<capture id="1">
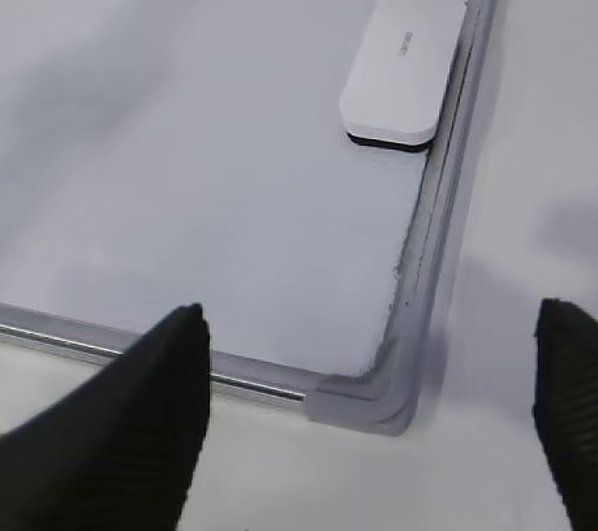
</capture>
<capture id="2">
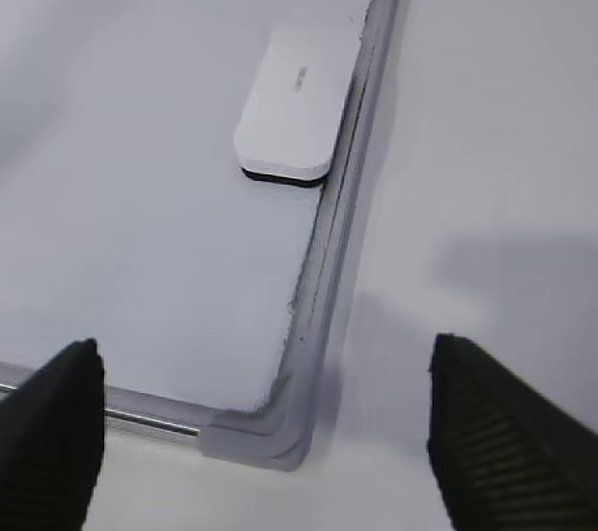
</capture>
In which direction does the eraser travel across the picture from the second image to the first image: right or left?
right
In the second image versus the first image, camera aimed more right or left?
right
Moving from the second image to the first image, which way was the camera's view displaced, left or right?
left
